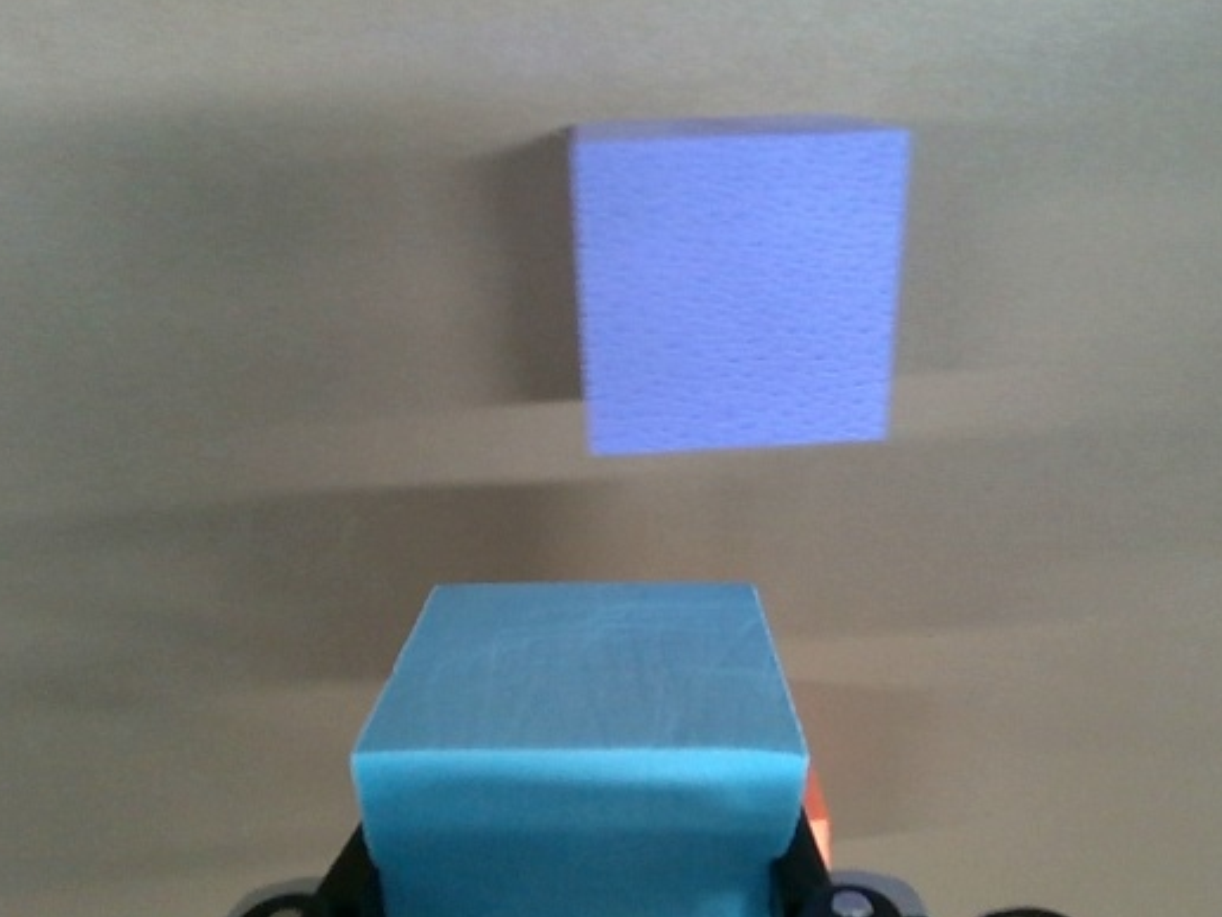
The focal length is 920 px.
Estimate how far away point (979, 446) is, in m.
0.258
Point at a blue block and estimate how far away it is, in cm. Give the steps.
Pixel: (735, 238)
Opposite edges: (579, 289), (896, 280)
Apparent span = sqrt((896 - 579)^2 + (289 - 280)^2) = 317 px
True span: about 5.9 cm
Depth = focal length * true span / apparent span = 920 * 5.9 / 317 = 17.1 cm
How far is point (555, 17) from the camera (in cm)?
20.6
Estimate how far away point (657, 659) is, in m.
0.142
